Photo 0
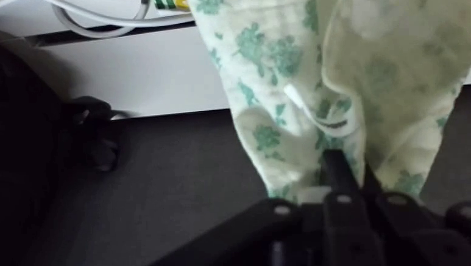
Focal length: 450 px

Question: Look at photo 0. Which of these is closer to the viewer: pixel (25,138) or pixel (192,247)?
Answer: Pixel (192,247)

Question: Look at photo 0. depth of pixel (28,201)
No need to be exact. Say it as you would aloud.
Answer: Sixty-one centimetres

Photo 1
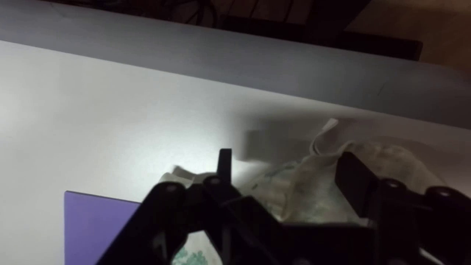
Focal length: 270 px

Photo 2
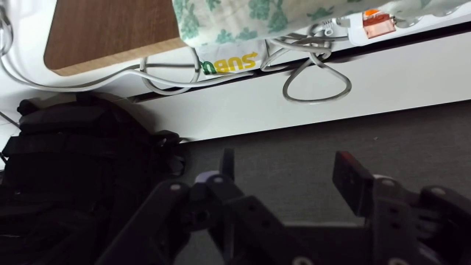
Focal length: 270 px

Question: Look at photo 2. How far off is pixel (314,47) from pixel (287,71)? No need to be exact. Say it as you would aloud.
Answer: Eight centimetres

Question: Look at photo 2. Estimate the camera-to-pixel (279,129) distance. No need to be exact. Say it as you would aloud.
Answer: Sixty-four centimetres

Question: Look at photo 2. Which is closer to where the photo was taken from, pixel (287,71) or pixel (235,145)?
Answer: Pixel (287,71)

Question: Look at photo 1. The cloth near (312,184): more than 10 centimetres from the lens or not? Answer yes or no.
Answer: Yes

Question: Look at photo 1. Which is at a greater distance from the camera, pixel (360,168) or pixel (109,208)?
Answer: Pixel (109,208)

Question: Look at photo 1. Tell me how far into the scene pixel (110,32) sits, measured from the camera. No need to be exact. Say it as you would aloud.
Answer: Nineteen centimetres

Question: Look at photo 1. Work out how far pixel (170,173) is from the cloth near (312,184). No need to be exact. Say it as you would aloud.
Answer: Ten centimetres

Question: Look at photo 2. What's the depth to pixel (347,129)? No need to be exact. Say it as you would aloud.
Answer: Fifty-eight centimetres

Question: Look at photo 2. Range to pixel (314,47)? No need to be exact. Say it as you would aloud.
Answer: Forty-two centimetres

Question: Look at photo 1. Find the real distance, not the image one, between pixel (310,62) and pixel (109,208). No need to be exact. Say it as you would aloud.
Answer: Eighteen centimetres

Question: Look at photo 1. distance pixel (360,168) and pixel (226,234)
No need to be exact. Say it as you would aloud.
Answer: Eight centimetres

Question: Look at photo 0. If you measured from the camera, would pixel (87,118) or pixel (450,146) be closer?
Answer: Pixel (450,146)

